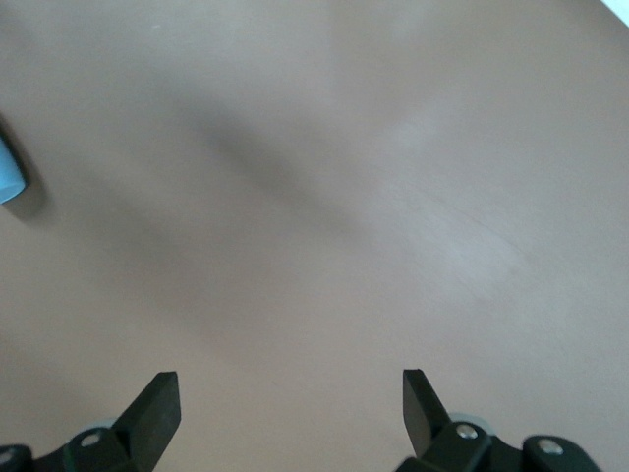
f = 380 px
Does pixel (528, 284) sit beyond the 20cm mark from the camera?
Yes.

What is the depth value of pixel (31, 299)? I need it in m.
0.476

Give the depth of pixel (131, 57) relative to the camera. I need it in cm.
40.8

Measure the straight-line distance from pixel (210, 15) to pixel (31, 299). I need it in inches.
16.0

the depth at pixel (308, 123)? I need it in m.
0.403

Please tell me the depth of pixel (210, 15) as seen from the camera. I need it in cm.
39.4

